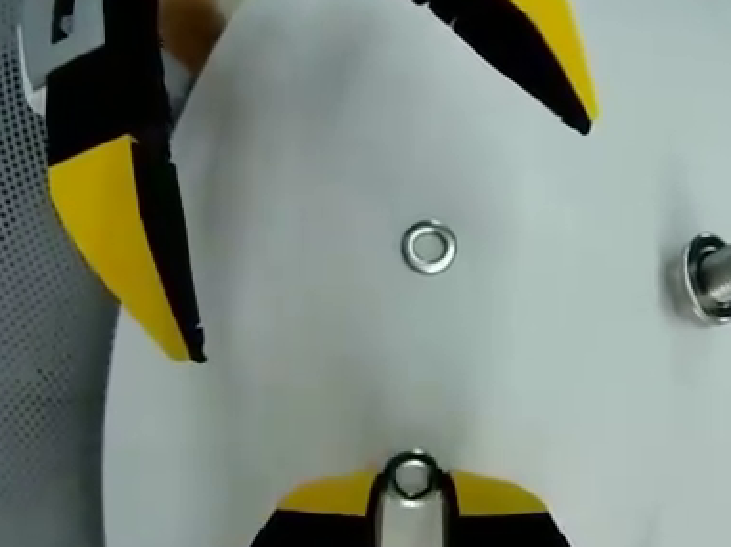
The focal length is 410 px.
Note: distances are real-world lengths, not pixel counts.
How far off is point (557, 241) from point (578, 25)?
0.465 feet

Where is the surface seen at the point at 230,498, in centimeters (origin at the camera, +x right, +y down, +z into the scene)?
(-4.9, 7.7, 12.0)

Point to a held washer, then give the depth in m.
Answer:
(416,481), 0.117 m

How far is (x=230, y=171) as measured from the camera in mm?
158

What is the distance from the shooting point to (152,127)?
0.216 ft

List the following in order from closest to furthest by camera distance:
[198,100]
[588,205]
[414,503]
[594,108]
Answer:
[594,108], [414,503], [588,205], [198,100]

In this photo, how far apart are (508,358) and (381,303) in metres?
0.046

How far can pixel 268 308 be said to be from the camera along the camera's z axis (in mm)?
139

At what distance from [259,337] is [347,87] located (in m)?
0.112

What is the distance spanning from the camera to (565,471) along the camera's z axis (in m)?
0.113

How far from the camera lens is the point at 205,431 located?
5.04 inches

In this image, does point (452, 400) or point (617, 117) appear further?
point (617, 117)

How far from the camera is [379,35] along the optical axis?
176 millimetres

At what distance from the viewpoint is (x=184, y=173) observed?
160 millimetres

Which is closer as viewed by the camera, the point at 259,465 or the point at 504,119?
the point at 259,465

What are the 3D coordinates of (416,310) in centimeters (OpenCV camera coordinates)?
(1.7, 1.2, 13.4)

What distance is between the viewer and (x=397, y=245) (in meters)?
0.142

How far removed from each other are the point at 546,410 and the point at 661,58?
211 millimetres
